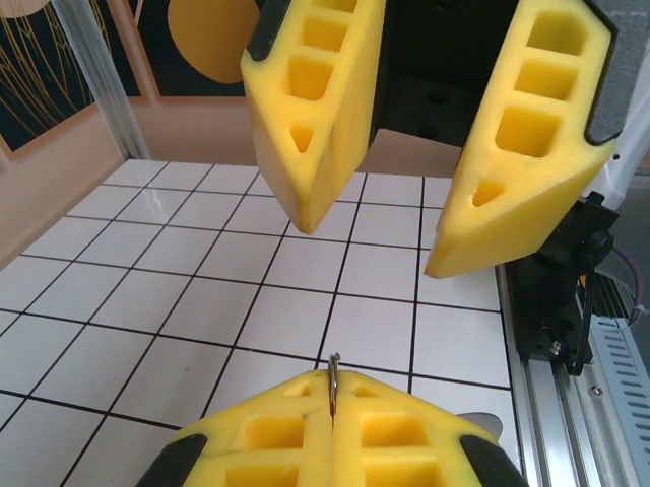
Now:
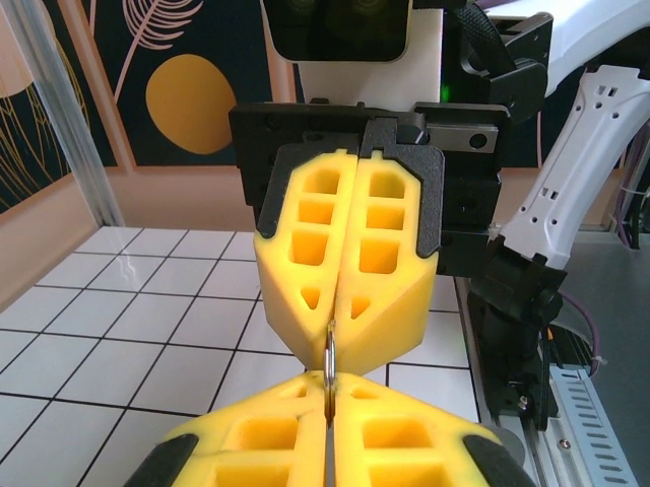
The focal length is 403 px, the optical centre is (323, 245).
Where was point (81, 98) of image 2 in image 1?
[101, 20]
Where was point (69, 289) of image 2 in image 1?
[98, 220]
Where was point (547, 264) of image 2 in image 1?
[604, 203]
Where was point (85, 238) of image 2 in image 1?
[112, 171]
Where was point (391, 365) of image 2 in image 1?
[419, 307]
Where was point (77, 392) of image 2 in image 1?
[109, 318]
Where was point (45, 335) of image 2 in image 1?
[77, 263]
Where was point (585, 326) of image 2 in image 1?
[628, 274]
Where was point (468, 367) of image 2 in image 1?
[499, 311]
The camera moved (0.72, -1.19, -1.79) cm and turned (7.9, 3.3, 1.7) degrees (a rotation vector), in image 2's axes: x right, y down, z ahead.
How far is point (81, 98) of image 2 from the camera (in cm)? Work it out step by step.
Match in image 1: (101, 20)
Lens distortion: small
Without the rotation = (101, 20) rotated by (-7.9, -3.3, -1.7) degrees = (79, 89)
Parallax in y = 89 - 98 = -9 px, too small to triangulate
Estimated depth ≈ 76.0 cm
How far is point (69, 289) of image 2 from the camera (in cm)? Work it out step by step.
Match in image 1: (98, 220)
Lens distortion: small
Without the rotation = (98, 220) rotated by (-7.9, -3.3, -1.7) degrees = (66, 283)
Parallax in y = 283 - 289 = -6 px, too small to triangulate
Estimated depth ≈ 66.4 cm
